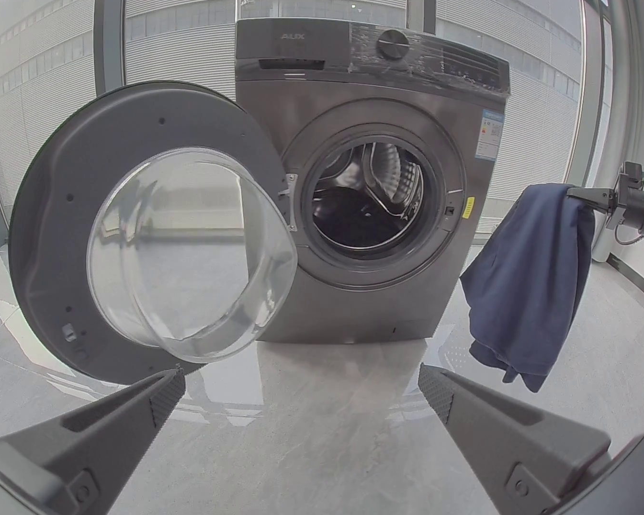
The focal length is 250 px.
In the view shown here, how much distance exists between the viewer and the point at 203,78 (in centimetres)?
92.9

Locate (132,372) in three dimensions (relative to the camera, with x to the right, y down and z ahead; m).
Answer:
(-0.260, 0.166, 0.271)

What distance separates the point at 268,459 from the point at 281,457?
0.03 m

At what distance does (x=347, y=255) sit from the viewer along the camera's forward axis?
63.2 cm

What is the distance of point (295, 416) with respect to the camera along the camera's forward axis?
1.859ft

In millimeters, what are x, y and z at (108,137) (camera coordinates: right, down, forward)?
(-207, -118, 175)

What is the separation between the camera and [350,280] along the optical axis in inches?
25.33

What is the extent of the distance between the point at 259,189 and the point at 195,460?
60.2 centimetres

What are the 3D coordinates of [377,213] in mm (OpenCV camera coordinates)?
(194, -154, 860)

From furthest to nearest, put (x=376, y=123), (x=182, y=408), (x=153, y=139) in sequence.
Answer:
1. (x=182, y=408)
2. (x=376, y=123)
3. (x=153, y=139)

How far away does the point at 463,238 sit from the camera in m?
0.60

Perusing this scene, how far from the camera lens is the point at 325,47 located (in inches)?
14.05

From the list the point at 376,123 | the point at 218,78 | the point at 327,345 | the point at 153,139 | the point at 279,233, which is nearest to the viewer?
the point at 153,139

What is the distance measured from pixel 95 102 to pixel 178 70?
1.13m

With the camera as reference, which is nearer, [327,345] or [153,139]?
[153,139]

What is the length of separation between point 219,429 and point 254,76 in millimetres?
777

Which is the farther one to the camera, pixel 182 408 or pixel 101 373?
pixel 182 408

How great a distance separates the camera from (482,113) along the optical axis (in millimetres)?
441

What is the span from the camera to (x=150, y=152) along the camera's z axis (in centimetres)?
22.0

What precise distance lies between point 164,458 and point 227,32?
5.152 feet

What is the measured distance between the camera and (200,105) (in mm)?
250

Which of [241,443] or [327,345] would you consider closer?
[241,443]

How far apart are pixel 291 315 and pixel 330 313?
0.11 meters
